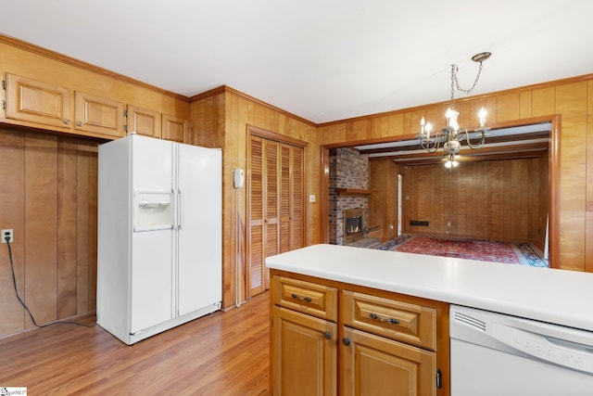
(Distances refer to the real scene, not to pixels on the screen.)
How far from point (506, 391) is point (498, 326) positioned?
0.77 ft

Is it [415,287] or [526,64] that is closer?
[415,287]

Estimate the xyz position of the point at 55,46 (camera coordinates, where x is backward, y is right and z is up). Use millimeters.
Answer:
(-2203, -1946, 1217)

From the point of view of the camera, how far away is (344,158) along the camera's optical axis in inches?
225

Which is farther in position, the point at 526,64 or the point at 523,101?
the point at 523,101

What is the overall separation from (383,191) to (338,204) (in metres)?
3.05

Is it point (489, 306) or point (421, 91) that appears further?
point (421, 91)

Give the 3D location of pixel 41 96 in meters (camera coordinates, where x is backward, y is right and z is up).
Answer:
(-2.21, -2.07, 0.82)

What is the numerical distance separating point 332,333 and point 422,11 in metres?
2.05

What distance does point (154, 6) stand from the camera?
1.75 m

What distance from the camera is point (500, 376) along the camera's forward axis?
3.23 ft

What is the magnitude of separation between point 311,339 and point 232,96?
8.57 ft

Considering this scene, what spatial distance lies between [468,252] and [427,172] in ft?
11.5

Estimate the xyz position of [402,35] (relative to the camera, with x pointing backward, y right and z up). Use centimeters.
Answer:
(-207, 80, 123)

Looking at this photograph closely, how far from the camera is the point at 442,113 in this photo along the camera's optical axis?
3459 mm

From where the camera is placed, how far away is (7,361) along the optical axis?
6.68 ft

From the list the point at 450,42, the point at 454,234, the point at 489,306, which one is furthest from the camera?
the point at 454,234

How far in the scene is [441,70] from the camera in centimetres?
260

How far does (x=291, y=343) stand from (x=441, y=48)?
2.46 metres

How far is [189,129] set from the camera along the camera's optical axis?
3.28 m

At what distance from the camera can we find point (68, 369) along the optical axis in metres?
1.96

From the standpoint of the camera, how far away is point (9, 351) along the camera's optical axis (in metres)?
2.16

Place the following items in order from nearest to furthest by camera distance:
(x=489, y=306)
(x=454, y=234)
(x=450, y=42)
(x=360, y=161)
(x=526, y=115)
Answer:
1. (x=489, y=306)
2. (x=450, y=42)
3. (x=526, y=115)
4. (x=360, y=161)
5. (x=454, y=234)
